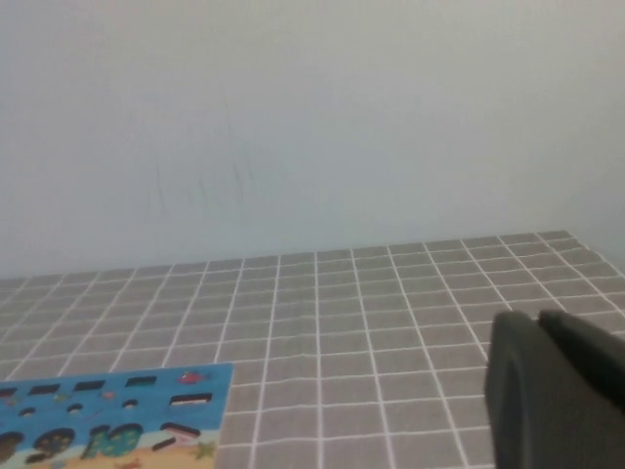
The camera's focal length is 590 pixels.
<question>Estimate the camera's range to the back wall at (x=312, y=126).</question>
<answer>28.4 inches</answer>
<question>Pixel (x=520, y=172) is how far from the camera?</question>
<answer>29.1 inches</answer>
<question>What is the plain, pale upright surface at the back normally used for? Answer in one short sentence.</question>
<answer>It is a wall, used to enclose or divide a space.</answer>
<question>i need the depth for pixel (x=506, y=99)</question>
<answer>27.7 inches</answer>
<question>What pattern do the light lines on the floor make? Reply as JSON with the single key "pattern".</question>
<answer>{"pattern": "grid"}</answer>
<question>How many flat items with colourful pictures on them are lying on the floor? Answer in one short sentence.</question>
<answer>There is one.</answer>
